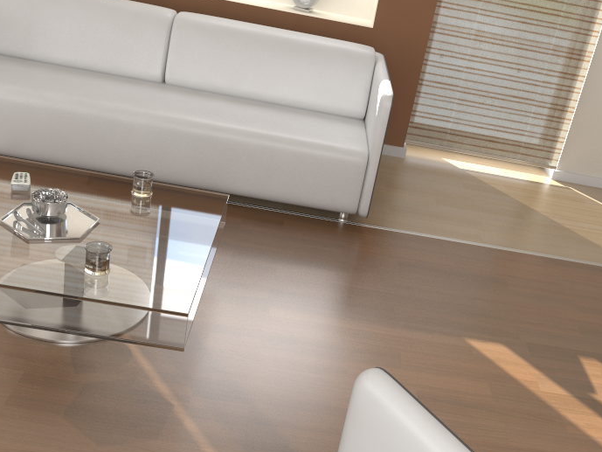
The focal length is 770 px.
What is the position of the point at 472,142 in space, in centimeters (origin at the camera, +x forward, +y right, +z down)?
(479, 107, -52)

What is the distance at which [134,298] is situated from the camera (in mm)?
2240

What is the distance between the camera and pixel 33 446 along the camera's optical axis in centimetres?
207

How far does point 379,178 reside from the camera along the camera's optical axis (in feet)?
14.2

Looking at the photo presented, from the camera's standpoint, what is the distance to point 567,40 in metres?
4.50

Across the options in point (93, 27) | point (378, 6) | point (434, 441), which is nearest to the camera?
point (434, 441)

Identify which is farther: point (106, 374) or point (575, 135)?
point (575, 135)

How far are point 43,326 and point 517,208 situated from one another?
9.32 ft

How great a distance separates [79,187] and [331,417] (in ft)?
4.12

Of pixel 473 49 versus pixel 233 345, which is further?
pixel 473 49

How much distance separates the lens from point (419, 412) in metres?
1.37

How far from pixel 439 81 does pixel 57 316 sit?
3068mm

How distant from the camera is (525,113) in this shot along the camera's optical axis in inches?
185

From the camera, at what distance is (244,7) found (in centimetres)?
444

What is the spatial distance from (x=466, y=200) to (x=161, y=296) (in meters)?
2.41

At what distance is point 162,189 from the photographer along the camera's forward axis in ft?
9.74

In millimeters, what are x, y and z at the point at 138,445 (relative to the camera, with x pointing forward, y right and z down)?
(2132, -442, 598)

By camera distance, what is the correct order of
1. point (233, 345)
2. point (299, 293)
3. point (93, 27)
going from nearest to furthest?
point (233, 345) → point (299, 293) → point (93, 27)

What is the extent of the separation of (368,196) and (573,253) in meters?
1.12

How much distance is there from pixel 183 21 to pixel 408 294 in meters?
1.86

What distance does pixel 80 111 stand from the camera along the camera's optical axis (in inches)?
137

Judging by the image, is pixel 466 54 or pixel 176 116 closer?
pixel 176 116

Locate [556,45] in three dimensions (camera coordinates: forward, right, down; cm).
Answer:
(452, 151, -107)
